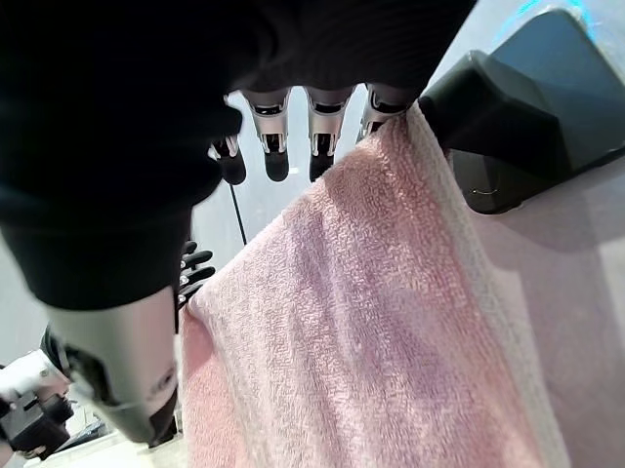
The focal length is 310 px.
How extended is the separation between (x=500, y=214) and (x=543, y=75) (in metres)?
0.064

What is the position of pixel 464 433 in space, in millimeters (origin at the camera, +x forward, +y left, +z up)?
(95, -51, -57)

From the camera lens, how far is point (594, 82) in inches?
4.86

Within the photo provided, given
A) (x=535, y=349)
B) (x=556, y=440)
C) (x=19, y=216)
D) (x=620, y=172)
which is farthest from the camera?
(x=535, y=349)

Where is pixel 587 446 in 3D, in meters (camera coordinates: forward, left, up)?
(0.137, -0.131, -0.090)

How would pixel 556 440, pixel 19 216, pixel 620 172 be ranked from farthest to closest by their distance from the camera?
pixel 620 172 > pixel 556 440 > pixel 19 216

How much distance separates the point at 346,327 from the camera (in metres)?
0.121

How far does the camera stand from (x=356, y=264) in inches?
4.45

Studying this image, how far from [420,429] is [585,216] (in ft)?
0.381

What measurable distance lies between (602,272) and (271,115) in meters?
0.161

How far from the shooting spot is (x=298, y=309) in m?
0.134

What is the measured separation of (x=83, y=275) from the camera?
0.052 meters

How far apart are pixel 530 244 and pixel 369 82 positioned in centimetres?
12.2

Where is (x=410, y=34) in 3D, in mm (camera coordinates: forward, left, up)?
(70, -25, 48)

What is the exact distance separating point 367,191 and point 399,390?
0.073m

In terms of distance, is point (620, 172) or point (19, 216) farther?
point (620, 172)

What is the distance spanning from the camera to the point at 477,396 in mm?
97

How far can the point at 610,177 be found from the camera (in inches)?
5.00

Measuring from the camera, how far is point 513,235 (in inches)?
6.24

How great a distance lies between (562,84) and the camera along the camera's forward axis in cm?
13.2

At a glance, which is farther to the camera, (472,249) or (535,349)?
(535,349)

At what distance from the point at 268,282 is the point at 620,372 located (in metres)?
0.155

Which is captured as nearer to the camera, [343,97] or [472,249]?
[472,249]
